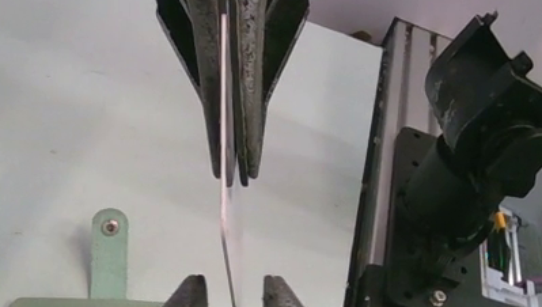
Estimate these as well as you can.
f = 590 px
- From where this photo was taken, how far away is pixel [46, 3]? Reply in plain English.
- 53.5cm, roughly.
- From this vantage point, how far off is pixel [220, 265]? Reply in plain English.
- Approximately 37.3cm.
- Can you see whether pixel [8, 292] or pixel [254, 48] is farther from the camera? Reply in plain English.
- The more distant is pixel [8, 292].
- Depth estimate for pixel [133, 181], please. Reply in plain English.
- Estimated at 40.5cm.
- depth from camera for pixel [514, 26]
Reply in plain English.
- About 35.1cm from the camera.
- What depth does the camera see pixel [357, 125] at? Reply in plain English.
- Estimated at 53.1cm.
- Not the pixel distance, the real one: how far is pixel [46, 3] from pixel [133, 181]? Reply in plain English.
- Around 22.9cm, point to point.
